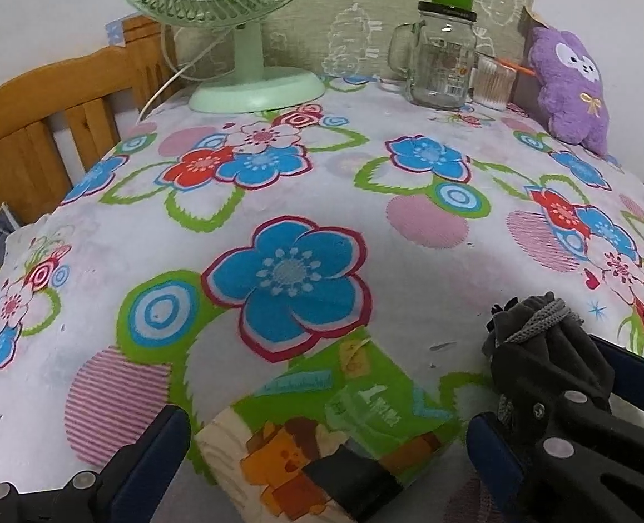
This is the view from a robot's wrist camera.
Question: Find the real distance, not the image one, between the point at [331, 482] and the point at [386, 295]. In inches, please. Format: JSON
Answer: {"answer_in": 3.9}

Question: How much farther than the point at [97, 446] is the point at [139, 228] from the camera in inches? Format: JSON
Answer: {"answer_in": 3.9}

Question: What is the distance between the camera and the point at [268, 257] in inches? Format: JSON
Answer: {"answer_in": 7.1}

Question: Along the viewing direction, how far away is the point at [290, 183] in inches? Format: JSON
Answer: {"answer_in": 9.3}

